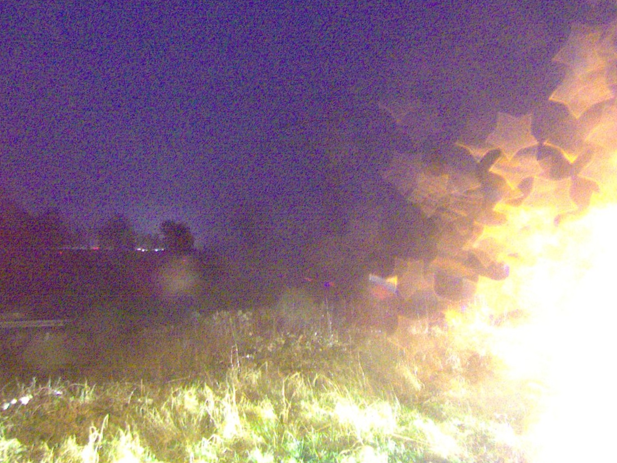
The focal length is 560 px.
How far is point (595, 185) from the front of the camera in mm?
30714

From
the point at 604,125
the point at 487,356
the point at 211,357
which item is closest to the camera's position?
the point at 487,356

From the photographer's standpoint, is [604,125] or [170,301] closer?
[170,301]

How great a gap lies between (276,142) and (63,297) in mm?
57064

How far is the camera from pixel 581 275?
28.8 m

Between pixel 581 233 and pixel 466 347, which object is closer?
pixel 466 347

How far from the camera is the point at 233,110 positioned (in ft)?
7.21

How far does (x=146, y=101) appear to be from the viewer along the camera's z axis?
6.92ft

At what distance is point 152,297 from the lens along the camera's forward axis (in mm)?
55814

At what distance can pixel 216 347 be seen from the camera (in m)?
11.4

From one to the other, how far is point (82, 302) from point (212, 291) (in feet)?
65.0

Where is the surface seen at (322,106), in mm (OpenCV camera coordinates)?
(45, -465, 2213)

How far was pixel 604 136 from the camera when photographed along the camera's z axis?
8265 cm

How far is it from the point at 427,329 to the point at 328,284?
69.3 m

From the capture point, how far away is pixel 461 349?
25.2ft

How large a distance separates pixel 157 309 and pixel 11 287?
39281 millimetres

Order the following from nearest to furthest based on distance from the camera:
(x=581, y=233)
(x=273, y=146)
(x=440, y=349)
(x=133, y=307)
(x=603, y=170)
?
(x=273, y=146)
(x=440, y=349)
(x=581, y=233)
(x=603, y=170)
(x=133, y=307)

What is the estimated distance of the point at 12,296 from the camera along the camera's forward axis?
61.0m

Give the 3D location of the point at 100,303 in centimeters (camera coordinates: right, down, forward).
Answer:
(-1846, 617, 4711)

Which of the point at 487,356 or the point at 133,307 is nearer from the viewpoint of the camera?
the point at 487,356

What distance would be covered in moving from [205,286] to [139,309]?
3153cm

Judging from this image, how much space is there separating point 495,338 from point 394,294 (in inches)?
2086

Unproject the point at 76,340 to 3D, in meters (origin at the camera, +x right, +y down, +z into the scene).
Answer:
(-9.19, 4.13, 20.80)
